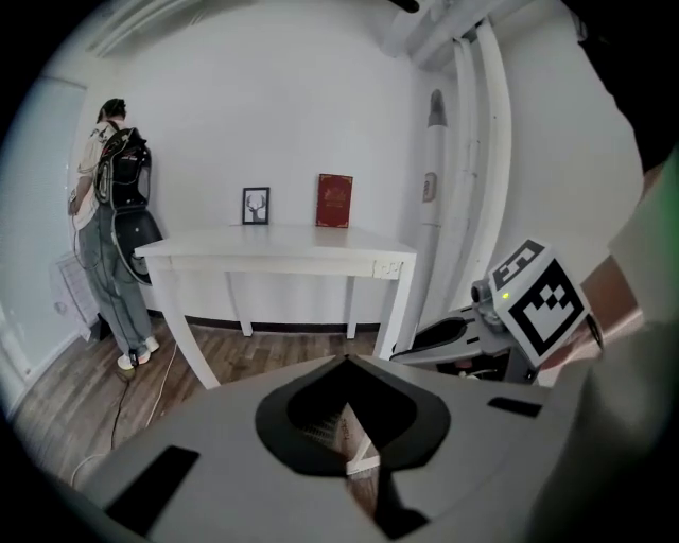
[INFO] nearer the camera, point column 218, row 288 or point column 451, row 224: point column 451, row 224
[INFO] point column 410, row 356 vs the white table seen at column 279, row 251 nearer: point column 410, row 356
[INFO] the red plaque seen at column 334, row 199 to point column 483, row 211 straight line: 675 millimetres
